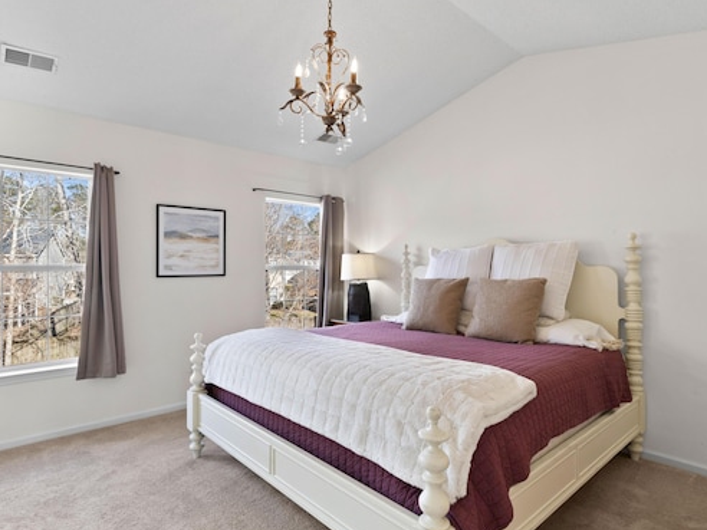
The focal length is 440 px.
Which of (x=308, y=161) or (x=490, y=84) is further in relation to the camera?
(x=308, y=161)

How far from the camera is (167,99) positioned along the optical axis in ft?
10.4

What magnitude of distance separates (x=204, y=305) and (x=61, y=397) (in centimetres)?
126

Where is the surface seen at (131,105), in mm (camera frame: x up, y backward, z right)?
(1170, -3162, -1632)

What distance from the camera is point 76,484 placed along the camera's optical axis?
7.88 ft

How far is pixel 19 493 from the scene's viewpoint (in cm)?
230

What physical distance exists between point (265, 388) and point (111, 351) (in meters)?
1.69

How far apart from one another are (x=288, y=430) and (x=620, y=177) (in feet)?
8.63

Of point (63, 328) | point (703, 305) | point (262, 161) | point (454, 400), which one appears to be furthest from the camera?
point (262, 161)

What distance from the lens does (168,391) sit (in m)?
3.64

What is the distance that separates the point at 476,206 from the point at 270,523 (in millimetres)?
2801

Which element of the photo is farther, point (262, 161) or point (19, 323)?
point (262, 161)

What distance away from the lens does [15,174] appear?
303 centimetres

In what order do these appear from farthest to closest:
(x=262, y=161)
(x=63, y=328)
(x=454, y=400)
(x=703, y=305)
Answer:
(x=262, y=161) > (x=63, y=328) > (x=703, y=305) > (x=454, y=400)

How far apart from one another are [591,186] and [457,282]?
1.13 meters

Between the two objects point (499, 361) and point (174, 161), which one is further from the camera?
point (174, 161)

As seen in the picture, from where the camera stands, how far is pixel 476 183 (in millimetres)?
3757

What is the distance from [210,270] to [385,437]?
275cm

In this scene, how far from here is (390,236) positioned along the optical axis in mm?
4463

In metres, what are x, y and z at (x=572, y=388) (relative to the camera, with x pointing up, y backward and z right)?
(-0.57, -2.08, 1.01)

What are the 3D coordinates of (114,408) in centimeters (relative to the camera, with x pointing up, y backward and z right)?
(-112, -334, -187)

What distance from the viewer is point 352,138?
4.26 meters

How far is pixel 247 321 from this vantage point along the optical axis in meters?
4.14
